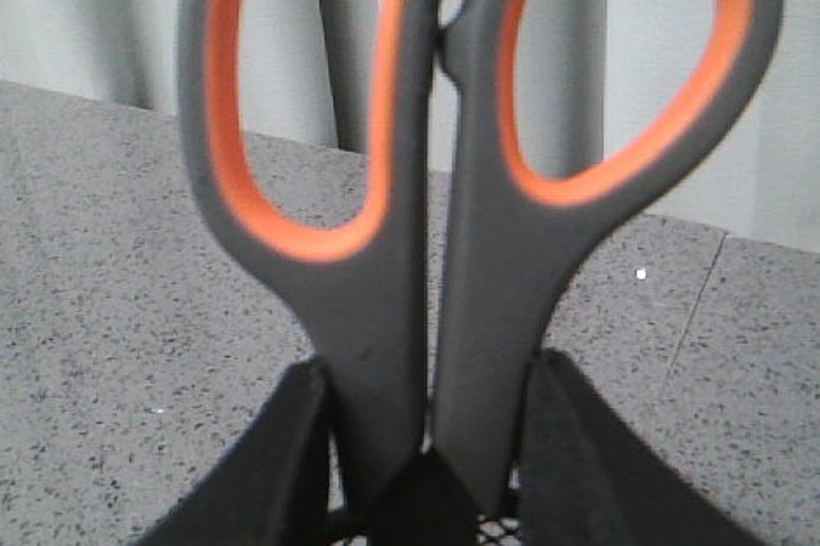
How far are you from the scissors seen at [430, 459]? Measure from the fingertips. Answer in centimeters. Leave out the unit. 1.2
